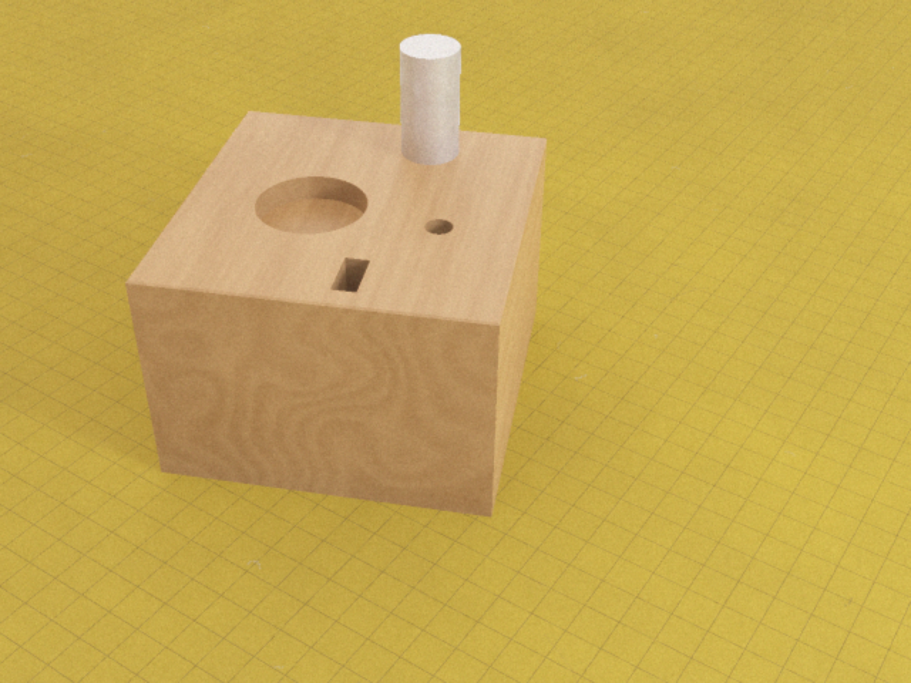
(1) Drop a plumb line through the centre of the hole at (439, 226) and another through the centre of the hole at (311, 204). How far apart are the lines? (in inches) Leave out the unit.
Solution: 1.3
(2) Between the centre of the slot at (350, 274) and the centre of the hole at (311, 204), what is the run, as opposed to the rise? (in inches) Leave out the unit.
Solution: 1.3
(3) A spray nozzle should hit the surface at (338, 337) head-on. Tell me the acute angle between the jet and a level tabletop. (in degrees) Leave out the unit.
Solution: 0
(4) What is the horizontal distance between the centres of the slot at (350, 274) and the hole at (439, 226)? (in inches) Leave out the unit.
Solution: 1.1
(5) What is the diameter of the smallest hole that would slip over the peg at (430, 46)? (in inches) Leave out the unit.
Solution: 0.6
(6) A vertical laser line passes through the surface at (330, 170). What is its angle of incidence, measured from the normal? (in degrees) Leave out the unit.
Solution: 1
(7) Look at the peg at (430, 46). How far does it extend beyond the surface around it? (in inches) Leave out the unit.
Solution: 1.2
